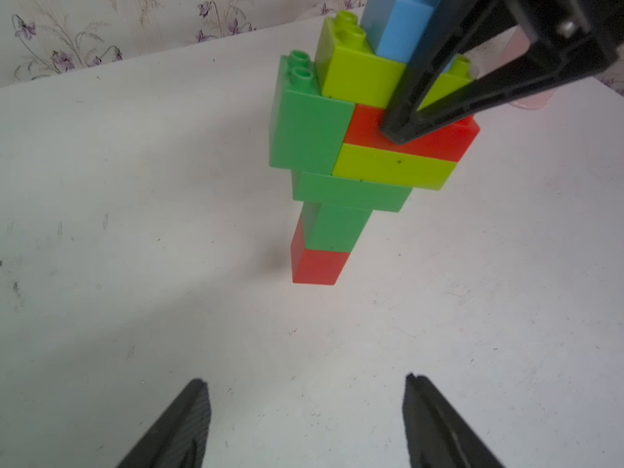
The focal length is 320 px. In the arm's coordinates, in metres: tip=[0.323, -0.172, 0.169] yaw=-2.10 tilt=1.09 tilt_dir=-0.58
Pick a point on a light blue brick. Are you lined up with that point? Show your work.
Light blue brick: pixel (399, 17)
Going straight down, the gripper lands at: (291, 429)
Gap right in the image ≈ 0.024 m
Gap up in the image ≈ 0.092 m
Image right, in the arm's axes = (cos(yaw), sin(yaw)) = (cos(-2.10), sin(-2.10)) = (-0.505, -0.863)
Image up, in the arm's axes = (-sin(yaw), cos(yaw)) = (0.863, -0.505)
Move = gap right × image right + gap up × image up = 0.024 × (-0.505, -0.863) + 0.092 × (0.863, -0.505) = (0.067, -0.067) m
New position = tip + move = (0.323, -0.172) + (0.067, -0.067) = (0.390, -0.239) m
Distance to move = √(0.067² + (-0.067)²) = 0.095 m
Lined up (within 0.02 m)? 0.095 ≥ 0.02, so no
